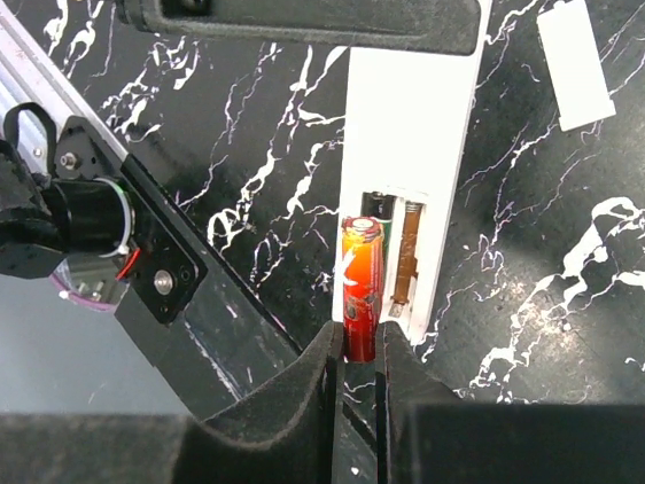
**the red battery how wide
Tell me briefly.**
About 1.1 cm, judging by the image.

